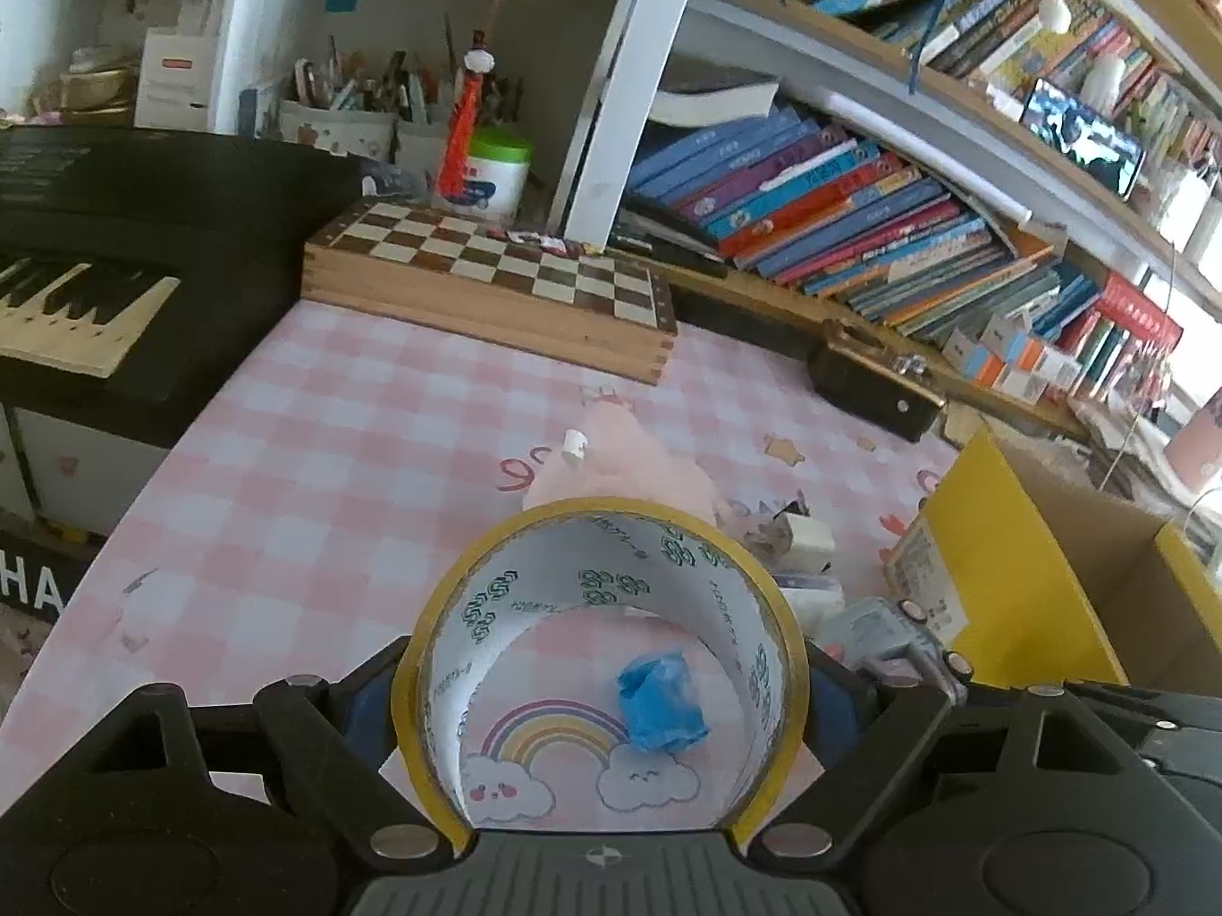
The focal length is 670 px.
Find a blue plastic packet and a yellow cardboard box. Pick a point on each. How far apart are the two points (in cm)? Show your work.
Blue plastic packet: pixel (656, 686), depth: about 26.7 cm
Yellow cardboard box: pixel (1038, 574), depth: about 27.6 cm
Gap across the image: about 19.6 cm
Depth gap = 27.6 - 26.7 = 0.9 cm
Total distance = sqrt(gap across the image^2 + depth gap^2) = sqrt(19.6^2 + 0.9^2) = 19.6 cm
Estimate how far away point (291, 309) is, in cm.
44.6
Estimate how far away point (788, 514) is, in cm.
35.7
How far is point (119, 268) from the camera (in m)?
0.387
